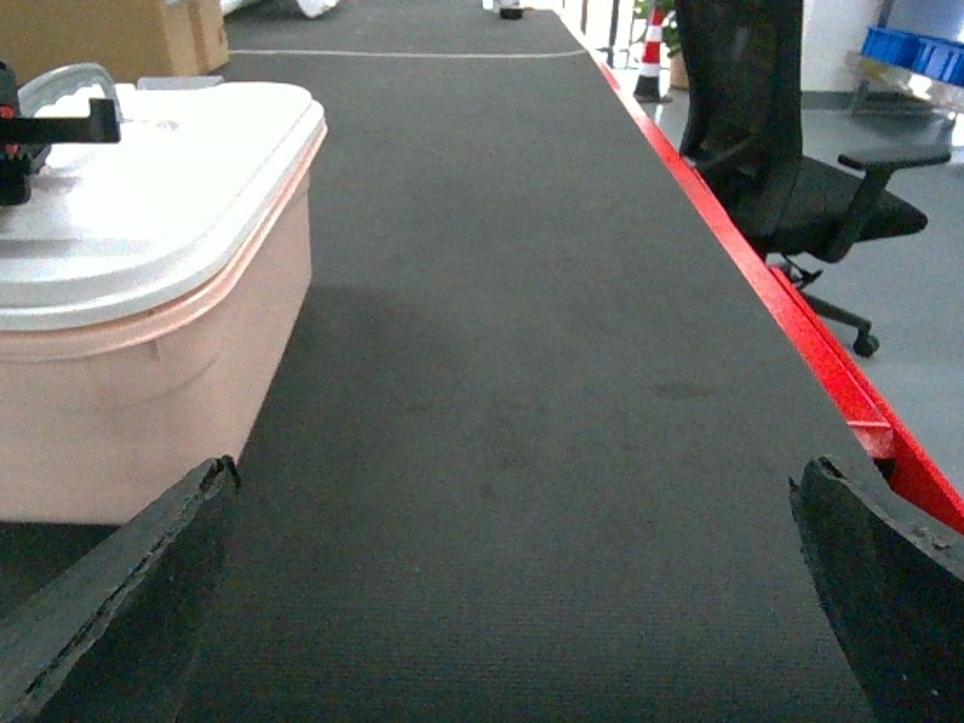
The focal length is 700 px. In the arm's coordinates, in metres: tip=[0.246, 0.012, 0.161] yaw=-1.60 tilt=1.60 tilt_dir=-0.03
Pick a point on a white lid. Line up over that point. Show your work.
White lid: at (134, 219)
Where the gripper would land: below the picture
Gap right in the picture: about -0.156 m
Gap up in the picture: about 0.222 m
Picture right, in the arm's axes = (cos(yaw), sin(yaw)) = (cos(-1.60), sin(-1.60)) = (-0.029, -1.000)
Picture up, in the arm's axes = (-sin(yaw), cos(yaw)) = (1.000, -0.029)
Move = gap right * picture right + gap up * picture up = -0.156 * (-0.029, -1.000) + 0.222 * (1.000, -0.029) = (0.227, 0.150) m
New position = tip + move = (0.246, 0.012) + (0.227, 0.150) = (0.473, 0.162) m
Distance to move = sqrt(0.227^2 + 0.150^2) = 0.272 m
Lined up to begin with (within 0.02 m)? 0.272 >= 0.02, so no
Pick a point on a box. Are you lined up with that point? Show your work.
Box: at (118, 322)
Where the gripper would land: below the picture
Gap right in the picture: about -0.139 m
Gap up in the picture: about 0.156 m
Picture right, in the arm's axes = (cos(yaw), sin(yaw)) = (cos(-1.60), sin(-1.60)) = (-0.029, -1.000)
Picture up, in the arm's axes = (-sin(yaw), cos(yaw)) = (1.000, -0.029)
Move = gap right * picture right + gap up * picture up = -0.139 * (-0.029, -1.000) + 0.156 * (1.000, -0.029) = (0.160, 0.134) m
New position = tip + move = (0.246, 0.012) + (0.160, 0.134) = (0.406, 0.146) m
Distance to move = sqrt(0.160^2 + 0.134^2) = 0.209 m
Lined up (within 0.02 m)? 0.209 >= 0.02, so no
